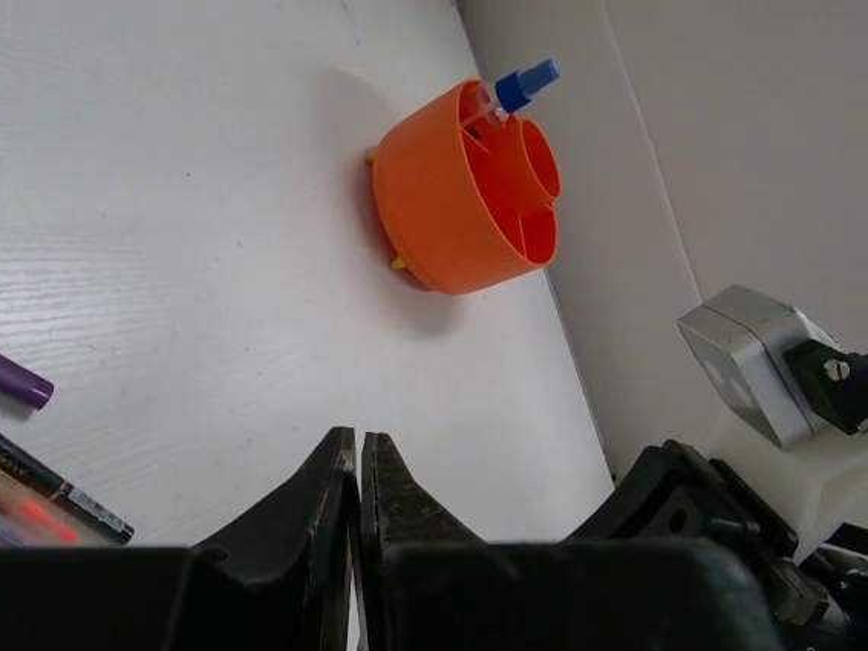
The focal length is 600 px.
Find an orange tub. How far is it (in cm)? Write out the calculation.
Position in the image: (464, 202)
Edges: (428, 104), (508, 278)
Apparent size = sqrt((508 - 428)**2 + (278 - 104)**2) = 192 px
Real size ~ 13.5 cm
Depth = focal length * real size / apparent size = 600 * 13.5 / 192 = 42.2 cm
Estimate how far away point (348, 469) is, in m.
0.12
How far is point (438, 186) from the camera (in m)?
0.41
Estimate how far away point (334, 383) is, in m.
0.38
